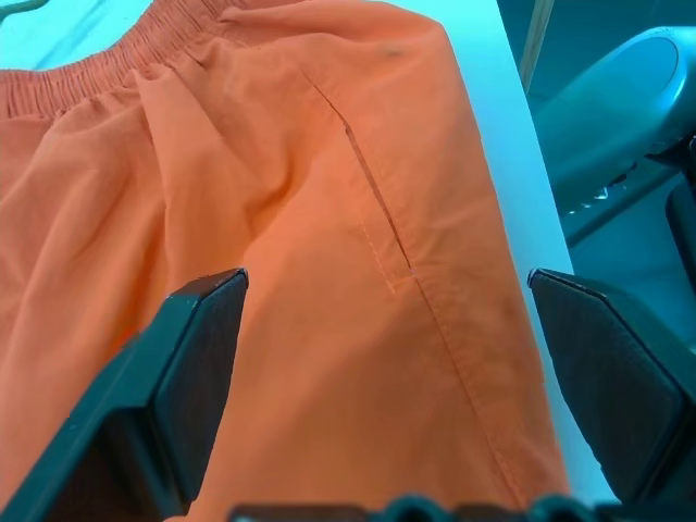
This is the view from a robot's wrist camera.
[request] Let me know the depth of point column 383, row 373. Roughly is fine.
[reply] 14cm
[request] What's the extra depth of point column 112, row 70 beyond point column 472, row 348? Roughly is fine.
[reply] 8cm
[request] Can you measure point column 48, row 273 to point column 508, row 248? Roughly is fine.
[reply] 17cm
